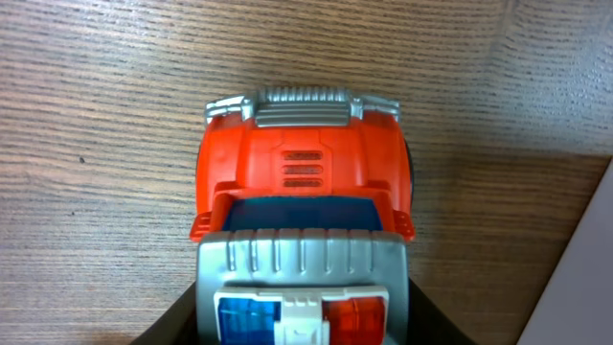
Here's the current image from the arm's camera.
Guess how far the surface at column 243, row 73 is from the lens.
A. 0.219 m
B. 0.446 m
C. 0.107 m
C

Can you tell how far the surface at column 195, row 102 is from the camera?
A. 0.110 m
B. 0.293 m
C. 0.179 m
A

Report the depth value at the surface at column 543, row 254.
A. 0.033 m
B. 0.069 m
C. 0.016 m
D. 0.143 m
D

